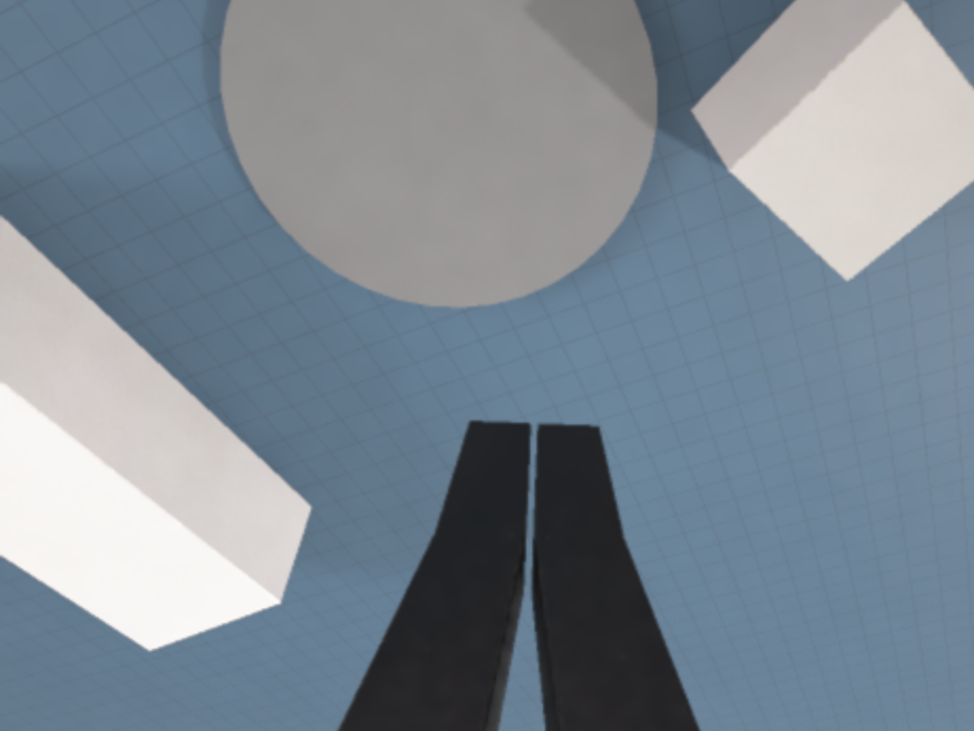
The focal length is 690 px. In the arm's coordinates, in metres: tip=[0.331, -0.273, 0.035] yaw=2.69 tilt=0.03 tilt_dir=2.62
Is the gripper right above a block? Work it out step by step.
Block: at (125, 472)
Going straight down, the gripper lands at: (530, 190)
Error right in the image ~ -0.106 m
Error up in the image ~ -0.068 m
Image right, in the arm's axes = (cos(yaw), sin(yaw)) = (cos(2.69), sin(2.69)) = (-0.900, 0.436)
Image up, in the arm's axes = (-sin(yaw), cos(yaw)) = (-0.436, -0.900)
Move = error right * image right + error up * image up = -0.106 * (-0.900, 0.436) + (-0.068) * (-0.436, -0.900) = (0.125, 0.015) m
Goal = tip + move = (0.331, -0.273) + (0.125, 0.015) = (0.456, -0.258) m
Distance to move = sqrt(0.125**2 + 0.015**2) = 0.126 m
Lined up (within 0.02 m)? 0.126 >= 0.02, so no
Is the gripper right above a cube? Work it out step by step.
Cube: at (850, 121)
Going straight down, the gripper lands at: (530, 190)
Error right in the image ~ 0.060 m
Error up in the image ~ 0.030 m
Image right, in the arm's axes = (cos(yaw), sin(yaw)) = (cos(2.69), sin(2.69)) = (-0.900, 0.436)
Image up, in the arm's axes = (-sin(yaw), cos(yaw)) = (-0.436, -0.900)
Move = error right * image right + error up * image up = 0.060 * (-0.900, 0.436) + 0.030 * (-0.436, -0.900) = (-0.067, -0.001) m
Goal = tip + move = (0.331, -0.273) + (-0.067, -0.001) = (0.264, -0.274) m
Distance to move = sqrt((-0.067)**2 + (-0.001)**2) = 0.067 m
Lined up (within 0.02 m)? 0.067 >= 0.02, so no
